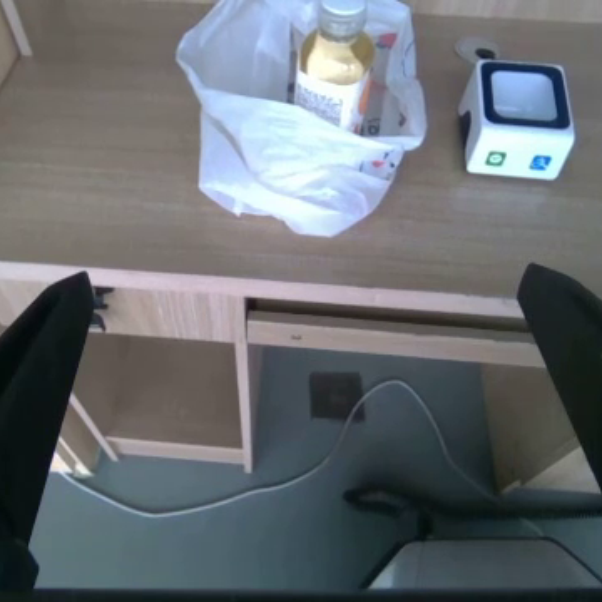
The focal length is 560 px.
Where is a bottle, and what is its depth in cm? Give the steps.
Pixel: (331, 89)
Opposite edges: (298, 58), (369, 68)
Size in the image = sqrt((369 - 298)^2 + (68 - 58)^2) = 72 px
True size ≈ 6.2 cm
Depth = focal length * true size / size in the image = 560 * 6.2 / 72 = 48.2 cm
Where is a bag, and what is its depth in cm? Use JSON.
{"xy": [303, 173], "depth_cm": 49.6}
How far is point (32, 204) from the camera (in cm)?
56.3
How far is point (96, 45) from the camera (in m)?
0.72
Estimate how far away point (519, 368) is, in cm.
105.5
